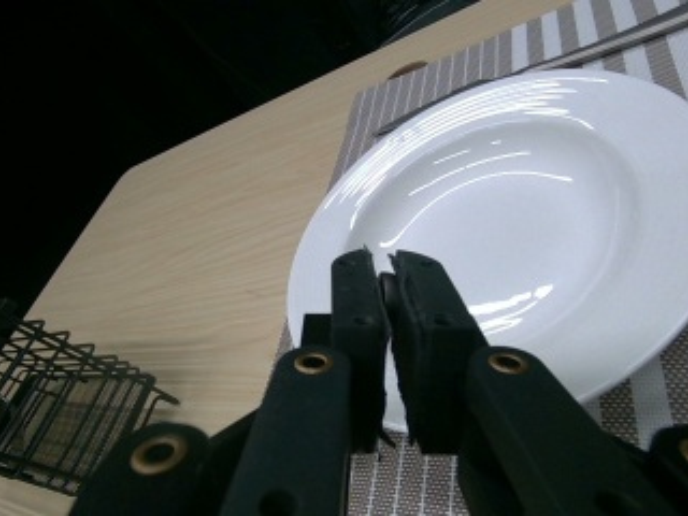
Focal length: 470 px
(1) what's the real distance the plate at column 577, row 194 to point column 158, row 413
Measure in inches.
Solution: 12
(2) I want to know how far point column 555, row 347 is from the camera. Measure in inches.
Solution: 7
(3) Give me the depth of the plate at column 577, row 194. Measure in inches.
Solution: 9
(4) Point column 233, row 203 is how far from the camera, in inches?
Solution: 19
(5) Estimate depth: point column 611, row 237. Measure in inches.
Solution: 8
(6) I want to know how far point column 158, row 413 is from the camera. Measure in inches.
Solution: 13
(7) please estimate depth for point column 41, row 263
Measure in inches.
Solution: 51
